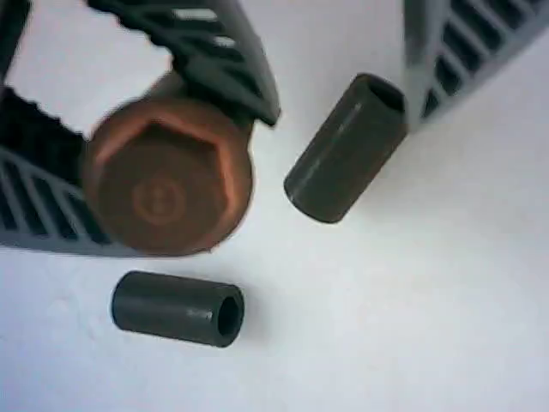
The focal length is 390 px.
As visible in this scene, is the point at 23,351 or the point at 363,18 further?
the point at 363,18

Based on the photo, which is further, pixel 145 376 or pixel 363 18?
pixel 363 18

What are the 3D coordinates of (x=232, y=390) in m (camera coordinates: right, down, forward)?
(-0.016, 0.092, 0.191)

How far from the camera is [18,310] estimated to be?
6.53 inches

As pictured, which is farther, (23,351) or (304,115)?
(304,115)

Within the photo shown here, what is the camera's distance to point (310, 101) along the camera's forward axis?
0.793ft

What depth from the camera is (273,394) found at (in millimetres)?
198

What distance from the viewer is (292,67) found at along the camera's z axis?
0.24 metres

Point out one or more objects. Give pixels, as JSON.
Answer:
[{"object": "black sleeve", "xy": [347, 146]}]

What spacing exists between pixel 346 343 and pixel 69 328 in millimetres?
141

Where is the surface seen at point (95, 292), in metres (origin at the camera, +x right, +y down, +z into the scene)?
(-0.077, 0.041, 0.178)

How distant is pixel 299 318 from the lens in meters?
0.21

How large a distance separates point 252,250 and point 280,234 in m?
0.02

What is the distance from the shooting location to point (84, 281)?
0.18 meters

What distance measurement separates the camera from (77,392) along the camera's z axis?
167 millimetres

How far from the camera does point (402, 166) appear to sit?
257mm

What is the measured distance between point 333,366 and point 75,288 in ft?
0.45

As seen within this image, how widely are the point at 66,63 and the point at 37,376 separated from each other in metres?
0.14
